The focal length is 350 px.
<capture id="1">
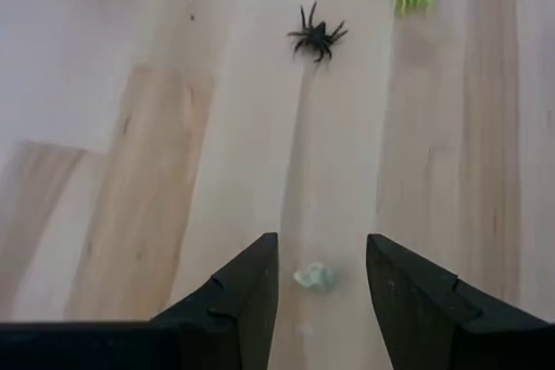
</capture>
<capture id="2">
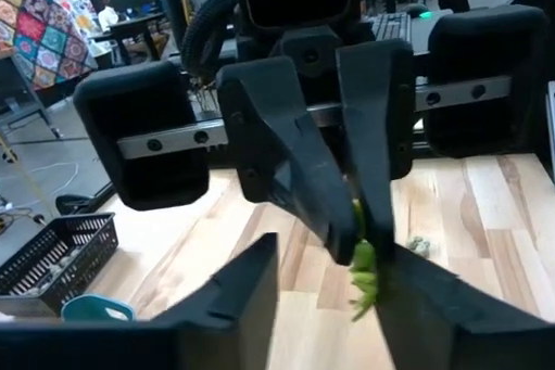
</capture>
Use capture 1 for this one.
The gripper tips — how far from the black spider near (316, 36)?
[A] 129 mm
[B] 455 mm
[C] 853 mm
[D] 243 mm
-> A
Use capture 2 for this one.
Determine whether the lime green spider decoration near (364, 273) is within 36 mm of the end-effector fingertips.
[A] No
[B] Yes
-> B
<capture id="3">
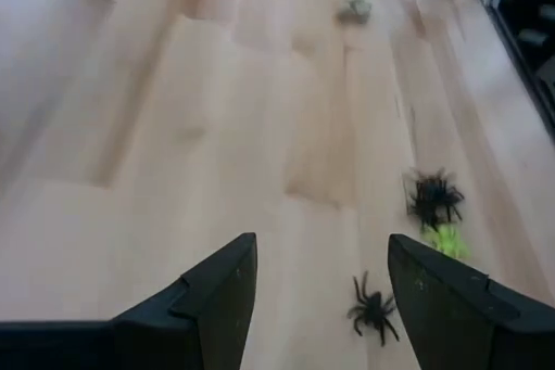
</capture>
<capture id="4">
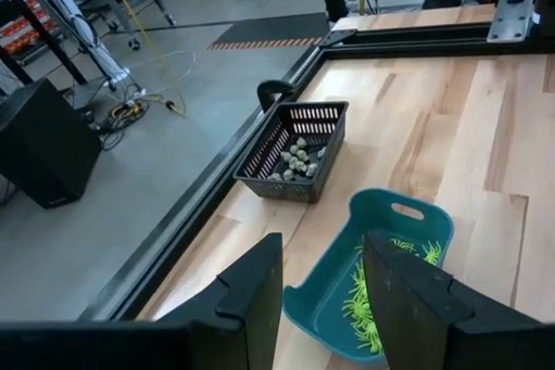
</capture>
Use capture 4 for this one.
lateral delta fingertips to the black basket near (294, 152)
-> 8 mm to the left.
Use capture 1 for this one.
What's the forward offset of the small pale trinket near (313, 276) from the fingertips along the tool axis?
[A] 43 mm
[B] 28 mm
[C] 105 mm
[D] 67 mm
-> A
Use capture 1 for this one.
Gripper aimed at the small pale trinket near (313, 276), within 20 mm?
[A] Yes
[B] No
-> B
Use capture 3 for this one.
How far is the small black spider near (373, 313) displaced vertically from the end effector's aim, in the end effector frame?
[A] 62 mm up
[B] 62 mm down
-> B
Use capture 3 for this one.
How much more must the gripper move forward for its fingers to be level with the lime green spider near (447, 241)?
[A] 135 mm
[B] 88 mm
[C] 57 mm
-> B
